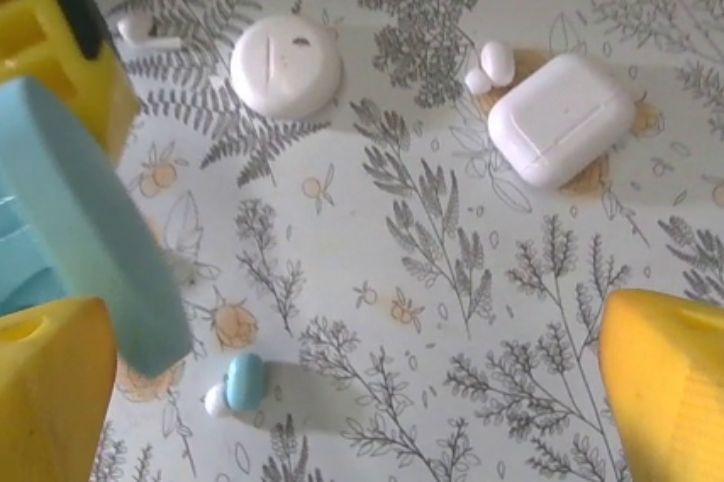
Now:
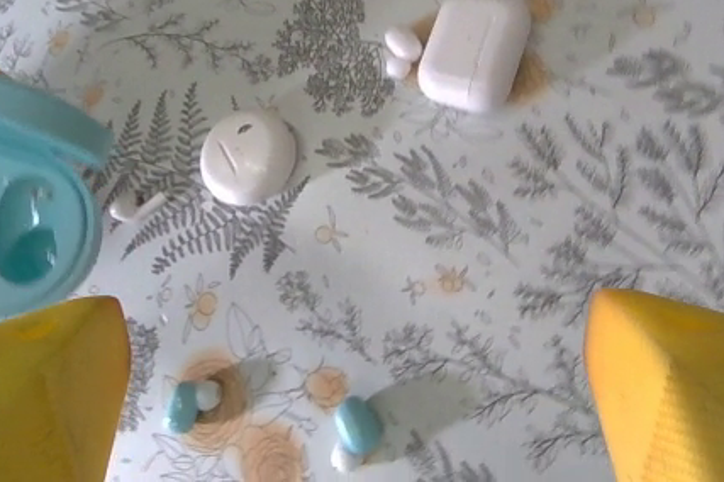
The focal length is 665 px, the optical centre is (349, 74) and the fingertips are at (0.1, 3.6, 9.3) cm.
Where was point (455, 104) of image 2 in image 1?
[509, 158]
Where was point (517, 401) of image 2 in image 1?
[396, 450]
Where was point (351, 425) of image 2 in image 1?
[241, 376]
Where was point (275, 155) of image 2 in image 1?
[314, 87]
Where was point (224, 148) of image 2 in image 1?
[271, 48]
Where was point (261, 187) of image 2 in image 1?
[282, 108]
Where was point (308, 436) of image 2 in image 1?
[193, 358]
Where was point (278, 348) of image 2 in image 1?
[209, 263]
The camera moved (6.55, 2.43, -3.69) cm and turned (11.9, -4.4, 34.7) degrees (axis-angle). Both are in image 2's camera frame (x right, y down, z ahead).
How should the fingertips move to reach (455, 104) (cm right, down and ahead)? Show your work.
Same point in image 1: (509, 158)
Lens distortion: small
Corrected for the turn = (509, 158) rotated by (-11.9, 4.4, -34.7) degrees = (630, 169)
Shift in x = 630 - 455 = 175 px
Pixels from centre = 630 - 349 = 281 px
Depth = (focal length * move right - pixels from centre * move ahead) / shift = (665 * 6.55 - 281 * (-3.69)) / 175 = (4355.75 - (-1036.89)) / 175 = 5392.64 / 175 = 30.8 cm
Right of the camera = (x - centre x) * depth / focal length = (455 - 349) * 30.8 / 665 = 4.9 cm
Down from the camera = (y - centre y) * depth / focal length = (104 - 74) * 30.8 / 665 = 1.4 cm
Offset = (right, down, depth) - fingertips = (4.9, 1.4, 30.8) - (0.1, 3.6, 9.3) = (4.8, -2.2, 21.5) cm
Between the fingers? no
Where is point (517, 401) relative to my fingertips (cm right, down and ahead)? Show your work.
Same point in image 1: (396, 450)
Lens distortion: small
Corrected for the turn = (396, 450) rotated by (-11.9, 4.4, -34.7) degrees = (743, 529)
Shift in x = 743 - 517 = 226 px
Pixels from centre = 743 - 349 = 394 px
Depth = (focal length * move right - pixels from centre * move ahead) / shift = (665 * 6.55 - 394 * (-3.69)) / 226 = (4355.75 - (-1453.86)) / 226 = 5809.61 / 226 = 25.7 cm
Right of the camera: about 6.6 cm
Down from the camera: about 12.8 cm
Offset = (right, down, depth) - fingertips = (6.6, 12.8, 25.7) - (0.1, 3.6, 9.3) = (6.5, 9.2, 16.4) cm
Between the fingers? no
